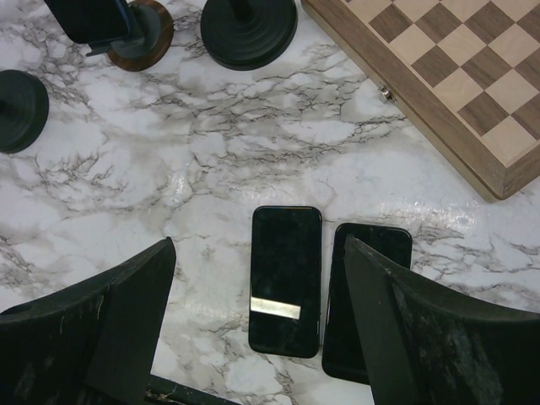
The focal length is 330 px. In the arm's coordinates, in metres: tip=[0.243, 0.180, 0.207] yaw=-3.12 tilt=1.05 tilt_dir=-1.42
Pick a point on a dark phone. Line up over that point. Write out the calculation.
Dark phone: pixel (90, 21)
Where the gripper would land: (309, 254)
Offset right in the image ≈ -0.203 m
Offset up in the image ≈ 0.235 m
Image right, in the arm's axes = (cos(yaw), sin(yaw)) = (cos(-3.12), sin(-3.12)) = (-1.000, -0.022)
Image up, in the arm's axes = (-sin(yaw), cos(yaw)) = (0.022, -1.000)
Move = offset right * image right + offset up * image up = -0.203 * (-1.000, -0.022) + 0.235 * (0.022, -1.000) = (0.208, -0.231) m
Goal = tip + move = (0.243, 0.180) + (0.208, -0.231) = (0.451, -0.051) m
Length of the move = sqrt(0.208^2 + (-0.231)^2) = 0.311 m
Already lined up (within 0.02 m)? 0.311 >= 0.02, so no
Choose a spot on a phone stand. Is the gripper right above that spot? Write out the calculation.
Phone stand: pixel (245, 33)
Where the gripper would land: (309, 254)
Offset right in the image ≈ -0.060 m
Offset up in the image ≈ 0.239 m
Image right, in the arm's axes = (cos(yaw), sin(yaw)) = (cos(-3.12), sin(-3.12)) = (-1.000, -0.022)
Image up, in the arm's axes = (-sin(yaw), cos(yaw)) = (0.022, -1.000)
Move = offset right * image right + offset up * image up = -0.060 * (-1.000, -0.022) + 0.239 * (0.022, -1.000) = (0.065, -0.238) m
Goal = tip + move = (0.243, 0.180) + (0.065, -0.238) = (0.308, -0.058) m
Length of the move = sqrt(0.065^2 + (-0.238)^2) = 0.247 m
Lined up (within 0.02 m)? 0.247 >= 0.02, so no
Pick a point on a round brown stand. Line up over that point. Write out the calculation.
Round brown stand: pixel (158, 48)
Where the gripper would land: (309, 254)
Offset right in the image ≈ -0.173 m
Offset up in the image ≈ 0.248 m
Image right, in the arm's axes = (cos(yaw), sin(yaw)) = (cos(-3.12), sin(-3.12)) = (-1.000, -0.022)
Image up, in the arm's axes = (-sin(yaw), cos(yaw)) = (0.022, -1.000)
Move = offset right * image right + offset up * image up = -0.173 * (-1.000, -0.022) + 0.248 * (0.022, -1.000) = (0.178, -0.244) m
Goal = tip + move = (0.243, 0.180) + (0.178, -0.244) = (0.421, -0.064) m
Length of the move = sqrt(0.178^2 + (-0.244)^2) = 0.302 m
Already lined up (within 0.02 m)? 0.302 >= 0.02, so no
